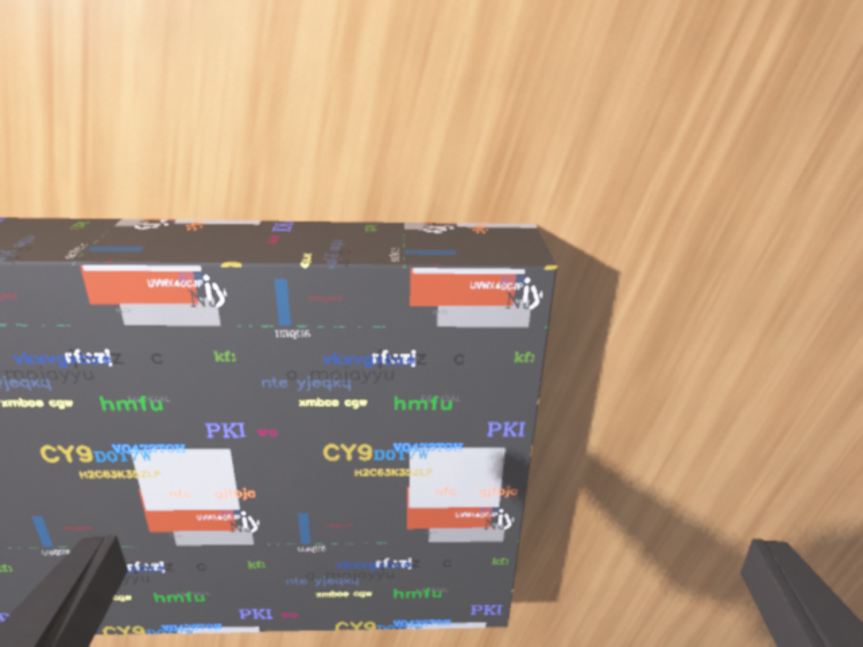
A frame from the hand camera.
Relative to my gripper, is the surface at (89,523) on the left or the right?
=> Left
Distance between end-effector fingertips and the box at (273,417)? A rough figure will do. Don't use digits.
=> Twelve centimetres
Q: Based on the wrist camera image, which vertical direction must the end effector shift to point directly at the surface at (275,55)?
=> Up
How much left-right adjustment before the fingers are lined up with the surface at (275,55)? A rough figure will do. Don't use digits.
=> Left five centimetres
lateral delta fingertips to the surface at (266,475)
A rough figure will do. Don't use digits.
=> Left six centimetres
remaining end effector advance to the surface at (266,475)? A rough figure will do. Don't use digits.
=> Ten centimetres
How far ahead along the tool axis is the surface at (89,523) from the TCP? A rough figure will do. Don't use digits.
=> Ten centimetres
